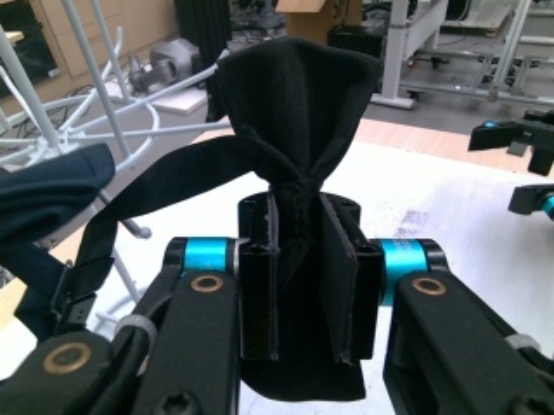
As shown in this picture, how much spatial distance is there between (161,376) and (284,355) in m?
0.040

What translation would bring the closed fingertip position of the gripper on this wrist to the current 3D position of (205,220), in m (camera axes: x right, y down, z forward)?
(-0.088, 0.008, 0.320)

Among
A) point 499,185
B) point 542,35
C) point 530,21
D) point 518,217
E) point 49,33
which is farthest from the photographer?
point 530,21

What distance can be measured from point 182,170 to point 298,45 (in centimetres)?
4.6

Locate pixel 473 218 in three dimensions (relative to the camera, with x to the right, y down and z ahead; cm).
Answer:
(20.9, 1.2, 40.8)

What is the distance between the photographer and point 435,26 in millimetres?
2264

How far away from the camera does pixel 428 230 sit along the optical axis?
0.400 m

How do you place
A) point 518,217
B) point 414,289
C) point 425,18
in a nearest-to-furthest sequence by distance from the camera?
1. point 414,289
2. point 518,217
3. point 425,18

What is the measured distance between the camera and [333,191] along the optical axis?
18.16 inches

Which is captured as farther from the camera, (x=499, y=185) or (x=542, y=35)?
(x=542, y=35)

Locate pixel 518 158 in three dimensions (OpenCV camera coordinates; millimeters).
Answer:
(324, -66, 517)

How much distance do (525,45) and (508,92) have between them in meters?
0.982

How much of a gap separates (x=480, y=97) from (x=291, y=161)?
6.920 ft

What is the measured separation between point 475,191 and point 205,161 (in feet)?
1.376

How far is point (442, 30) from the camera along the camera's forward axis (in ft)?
8.684

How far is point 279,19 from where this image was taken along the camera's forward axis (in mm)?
3078

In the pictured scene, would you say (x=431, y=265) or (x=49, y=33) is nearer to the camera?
(x=431, y=265)

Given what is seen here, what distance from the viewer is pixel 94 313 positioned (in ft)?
1.108

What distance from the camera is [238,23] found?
10.457 feet

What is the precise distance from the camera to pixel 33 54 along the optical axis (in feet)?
7.377

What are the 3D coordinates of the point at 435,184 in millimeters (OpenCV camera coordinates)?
(189, -28, 457)

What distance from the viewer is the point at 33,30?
2.191 meters

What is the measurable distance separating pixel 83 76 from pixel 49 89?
25.3cm

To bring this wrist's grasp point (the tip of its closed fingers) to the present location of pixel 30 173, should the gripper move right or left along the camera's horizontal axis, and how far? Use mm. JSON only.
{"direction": "left", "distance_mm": 78}

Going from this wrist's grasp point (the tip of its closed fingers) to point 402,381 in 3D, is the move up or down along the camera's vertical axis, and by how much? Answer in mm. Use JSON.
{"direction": "down", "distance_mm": 26}

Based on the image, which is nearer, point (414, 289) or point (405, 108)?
point (414, 289)

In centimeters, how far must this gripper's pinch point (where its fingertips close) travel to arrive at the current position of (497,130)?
32.5
